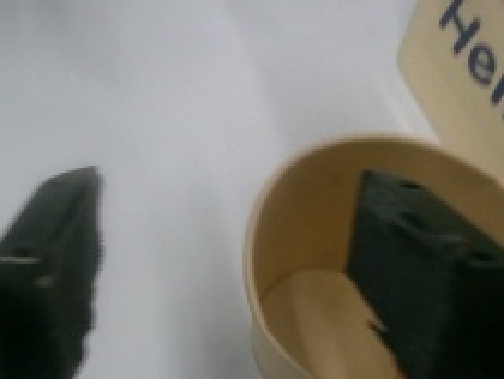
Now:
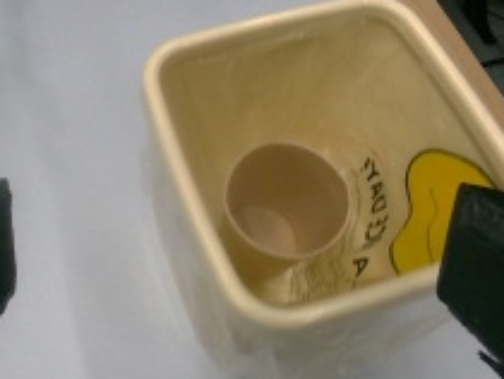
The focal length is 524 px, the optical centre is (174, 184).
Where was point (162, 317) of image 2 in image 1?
hidden
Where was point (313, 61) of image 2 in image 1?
out of view
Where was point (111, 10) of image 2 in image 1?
out of view
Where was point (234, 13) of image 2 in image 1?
out of view
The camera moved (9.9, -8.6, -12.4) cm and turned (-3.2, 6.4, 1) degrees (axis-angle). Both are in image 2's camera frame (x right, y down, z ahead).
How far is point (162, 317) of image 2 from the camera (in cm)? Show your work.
Same point in image 1: hidden, so can't triangulate
Depth by eye ~ 34.7 cm
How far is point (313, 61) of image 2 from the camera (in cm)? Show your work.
Same point in image 1: out of view, so can't triangulate
Depth by eye ~ 31.2 cm
